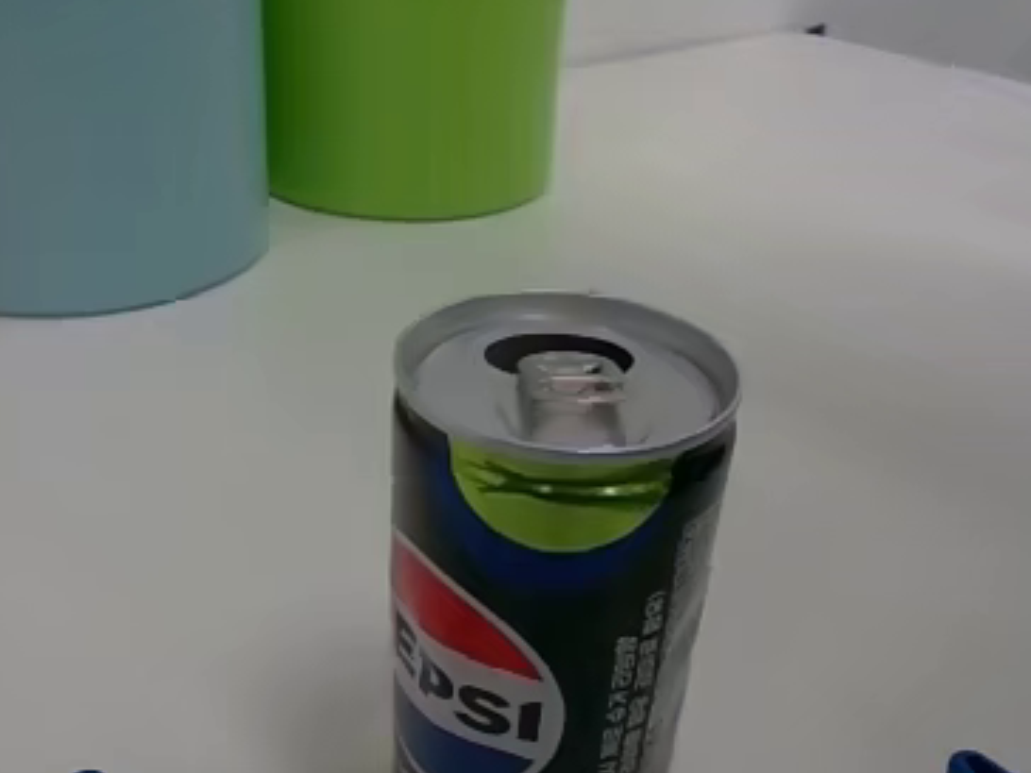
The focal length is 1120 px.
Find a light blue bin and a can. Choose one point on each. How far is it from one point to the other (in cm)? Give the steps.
Light blue bin: pixel (63, 26), depth ≈ 35.2 cm
Can: pixel (556, 511), depth ≈ 15.2 cm
Offset in the image plane ≈ 21.4 cm
Depth offset = 35.2 − 15.2 = 20.0 cm
Distance = √(offset in the image plane² + depth offset²) = √(21.4² + 20.0²) = 29.3 cm
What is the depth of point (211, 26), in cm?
38.5
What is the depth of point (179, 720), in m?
0.241
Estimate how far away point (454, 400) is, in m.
0.161
